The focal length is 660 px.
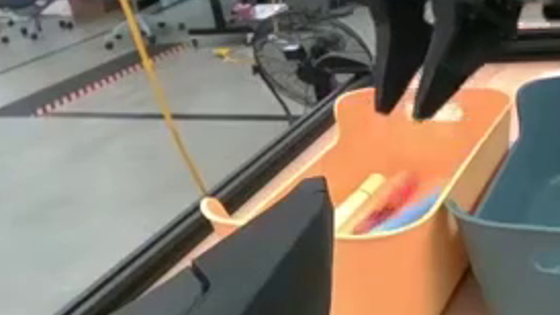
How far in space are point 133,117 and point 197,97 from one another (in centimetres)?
30.0

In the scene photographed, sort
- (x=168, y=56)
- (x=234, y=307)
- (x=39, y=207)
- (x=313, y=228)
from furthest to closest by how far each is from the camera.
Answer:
(x=168, y=56) → (x=39, y=207) → (x=313, y=228) → (x=234, y=307)

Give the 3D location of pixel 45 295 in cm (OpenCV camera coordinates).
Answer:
(-63.7, 37.6, 201.9)

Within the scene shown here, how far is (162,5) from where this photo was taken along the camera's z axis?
174.28 inches

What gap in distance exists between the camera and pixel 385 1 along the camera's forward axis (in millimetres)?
386

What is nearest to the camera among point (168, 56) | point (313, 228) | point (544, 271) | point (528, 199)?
point (313, 228)

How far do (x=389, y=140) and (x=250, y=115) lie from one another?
7.819ft

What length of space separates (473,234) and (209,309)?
279mm

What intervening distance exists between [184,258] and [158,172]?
2101mm

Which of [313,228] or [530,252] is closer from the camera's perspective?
[313,228]

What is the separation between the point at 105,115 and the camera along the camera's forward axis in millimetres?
3344

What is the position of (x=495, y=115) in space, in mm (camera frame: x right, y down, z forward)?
(153, -29, 454)

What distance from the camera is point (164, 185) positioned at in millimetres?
2482

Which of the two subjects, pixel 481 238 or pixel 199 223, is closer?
pixel 481 238

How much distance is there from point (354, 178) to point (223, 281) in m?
0.46

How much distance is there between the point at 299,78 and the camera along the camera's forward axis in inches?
92.11

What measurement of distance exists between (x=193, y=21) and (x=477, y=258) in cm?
408.8

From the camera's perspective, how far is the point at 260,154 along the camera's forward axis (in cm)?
62.9

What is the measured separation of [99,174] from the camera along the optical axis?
8.856 ft

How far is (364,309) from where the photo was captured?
1.188 feet

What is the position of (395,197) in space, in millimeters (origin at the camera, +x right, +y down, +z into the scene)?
(87, 30, 495)

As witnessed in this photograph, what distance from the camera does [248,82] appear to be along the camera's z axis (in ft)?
10.82

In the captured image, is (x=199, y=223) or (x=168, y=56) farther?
(x=168, y=56)
